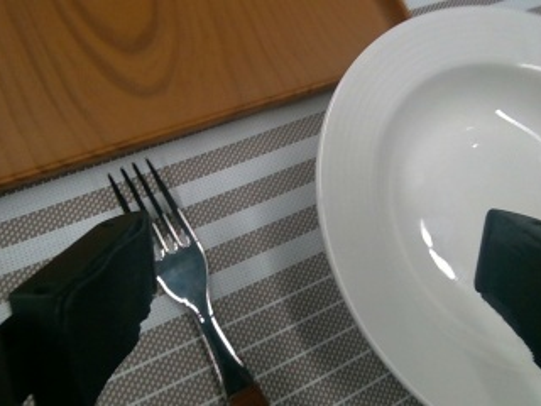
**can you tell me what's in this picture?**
a fork with a brownish handle lies on a striped cloth between a wooden tray and a white plate, with dark gripper fingers at the edges.

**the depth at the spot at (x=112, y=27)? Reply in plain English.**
Roughly 19.4 cm from the viewpoint.

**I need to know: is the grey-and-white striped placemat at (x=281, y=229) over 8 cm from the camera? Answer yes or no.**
yes

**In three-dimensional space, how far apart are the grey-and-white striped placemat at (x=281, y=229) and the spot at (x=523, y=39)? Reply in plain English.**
~16.4 cm

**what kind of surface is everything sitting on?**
a grey and white striped placemat or cloth

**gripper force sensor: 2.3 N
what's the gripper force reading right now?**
2.3 N

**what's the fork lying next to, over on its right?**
a white plate

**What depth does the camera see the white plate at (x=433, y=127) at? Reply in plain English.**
It's 19.4 cm away.

